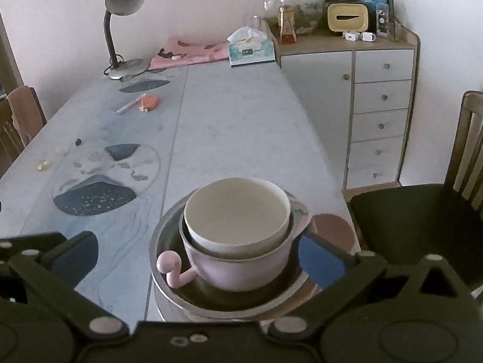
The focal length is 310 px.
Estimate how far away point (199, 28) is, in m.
1.350
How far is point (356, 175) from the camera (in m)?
1.356
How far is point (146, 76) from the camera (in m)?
1.185
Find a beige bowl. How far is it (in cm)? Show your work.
Position in the image: (237, 217)
Edges: (184, 218), (289, 218)
Apparent span = 289 - 184 = 105 px
Actual span ≈ 10.7 cm
Depth = focal length * actual span / apparent span = 310 * 10.7 / 105 = 31.6 cm
